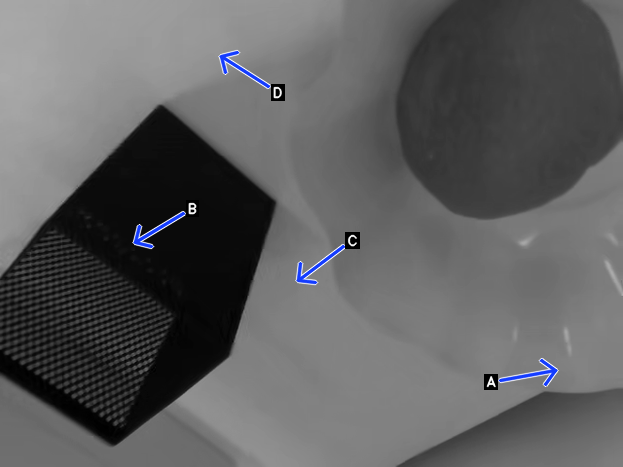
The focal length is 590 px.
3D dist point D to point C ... 121 mm
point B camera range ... 199 mm
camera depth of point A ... 263 mm
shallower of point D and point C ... point D
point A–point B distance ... 186 mm
